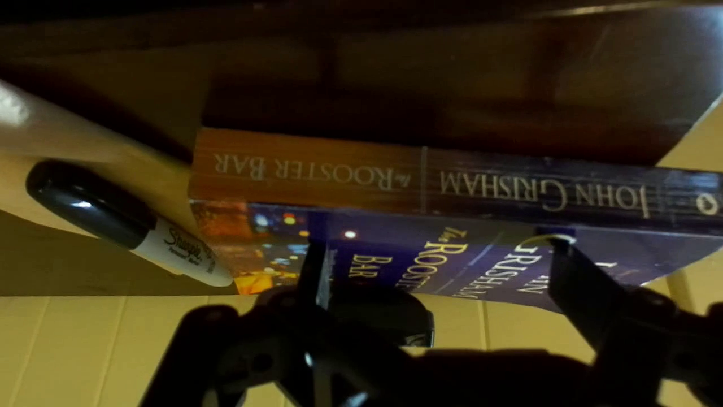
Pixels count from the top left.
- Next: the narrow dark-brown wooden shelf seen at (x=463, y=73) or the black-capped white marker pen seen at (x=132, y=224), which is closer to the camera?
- the narrow dark-brown wooden shelf
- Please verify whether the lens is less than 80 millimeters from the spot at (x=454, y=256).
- no
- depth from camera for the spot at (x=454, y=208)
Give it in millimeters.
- 137 millimeters
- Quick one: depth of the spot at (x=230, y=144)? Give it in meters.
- 0.13 meters
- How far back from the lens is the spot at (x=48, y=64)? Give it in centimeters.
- 11 centimeters
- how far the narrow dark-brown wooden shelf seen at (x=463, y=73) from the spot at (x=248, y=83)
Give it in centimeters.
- 6 centimeters
